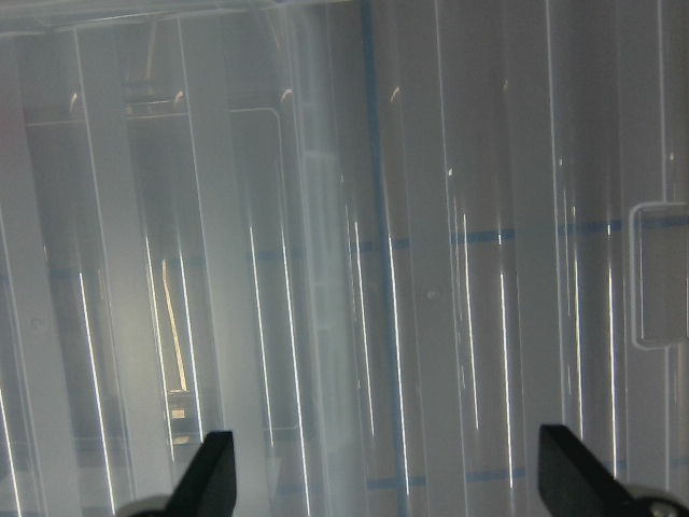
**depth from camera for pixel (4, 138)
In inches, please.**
That's 18.1 in.

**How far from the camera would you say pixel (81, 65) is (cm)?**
Maybe 45.0 cm.

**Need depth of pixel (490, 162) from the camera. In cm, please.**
Close to 46.5 cm.

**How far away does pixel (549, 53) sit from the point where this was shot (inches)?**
17.9 in from the camera.

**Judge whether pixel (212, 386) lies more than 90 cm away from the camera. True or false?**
false

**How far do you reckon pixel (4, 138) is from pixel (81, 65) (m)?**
~0.099 m

